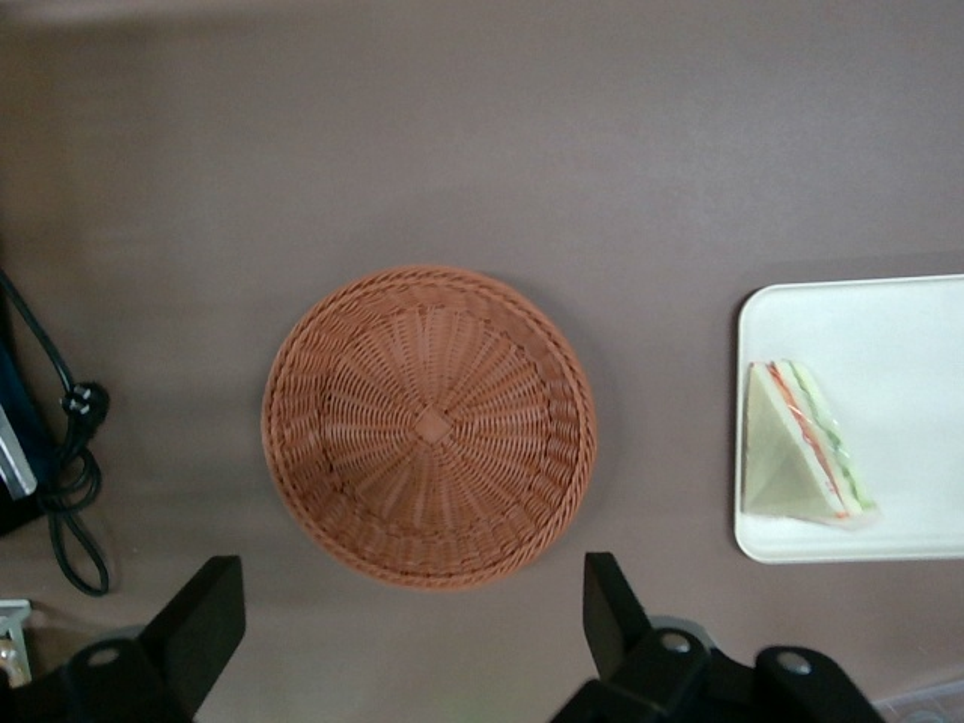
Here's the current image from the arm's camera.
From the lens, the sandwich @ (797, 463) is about 48.2 cm away.
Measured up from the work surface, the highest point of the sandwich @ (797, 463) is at 10.3 cm.
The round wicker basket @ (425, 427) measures 29.0 cm across.
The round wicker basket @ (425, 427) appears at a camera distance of 55.2 cm.
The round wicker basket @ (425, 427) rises 5.5 cm from the work surface.
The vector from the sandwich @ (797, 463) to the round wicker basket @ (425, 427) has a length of 32.4 cm.
